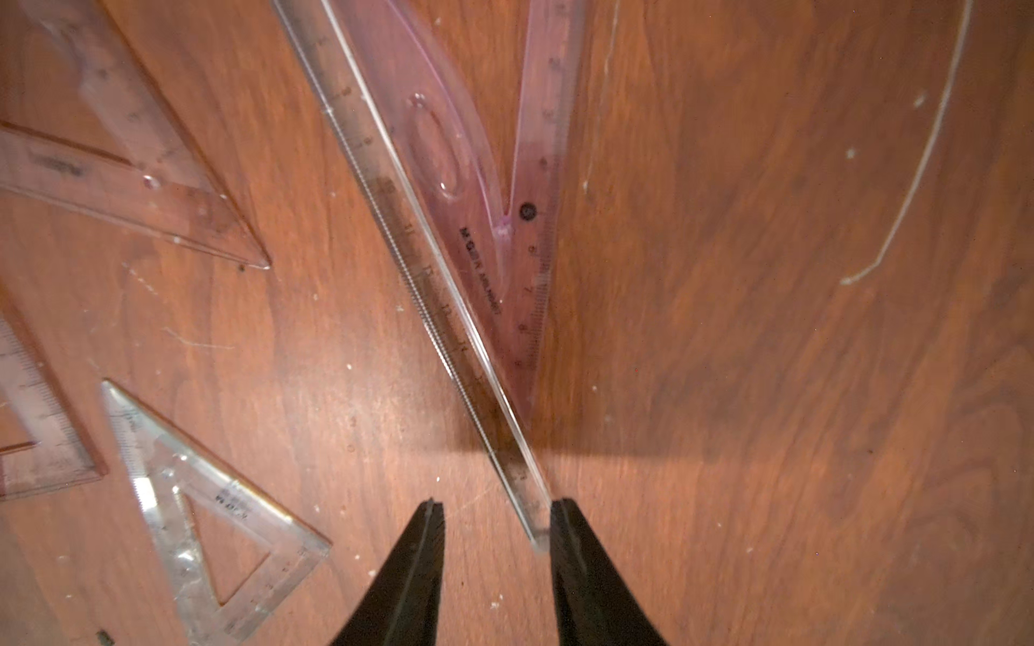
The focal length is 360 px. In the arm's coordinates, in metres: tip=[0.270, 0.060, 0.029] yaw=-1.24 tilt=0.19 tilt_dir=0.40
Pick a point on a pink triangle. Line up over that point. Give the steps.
Pink triangle: pixel (520, 167)
Spot straight below the gripper: (506, 479)
Gap right in the image ≈ 0.002 m
Gap up in the image ≈ 0.084 m
Image right, in the arm's axes = (cos(yaw), sin(yaw)) = (cos(-1.24), sin(-1.24)) = (0.325, -0.946)
Image up, in the arm's axes = (-sin(yaw), cos(yaw)) = (0.946, 0.325)
Move = gap right × image right + gap up × image up = 0.002 × (0.325, -0.946) + 0.084 × (0.946, 0.325) = (0.080, 0.025) m
New position = tip + move = (0.270, 0.060) + (0.080, 0.025) = (0.350, 0.085) m
Distance to move = √(0.080² + 0.025²) = 0.084 m
Lined up before the move (within 0.02 m)? 0.084 ≥ 0.02, so no
